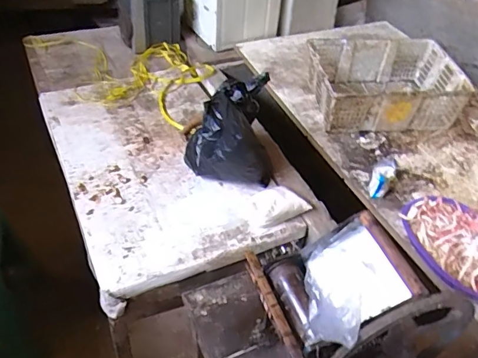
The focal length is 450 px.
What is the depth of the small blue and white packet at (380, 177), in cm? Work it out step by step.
Opposite edges: (388, 156), (377, 198)
Physical size ≈ 12.0 cm
Apparent size = sqrt((388 - 377)^2 + (198 - 156)^2) = 43 px
Depth = focal length * physical size / apparent size = 450 * 12.0 / 43 = 125.6 cm
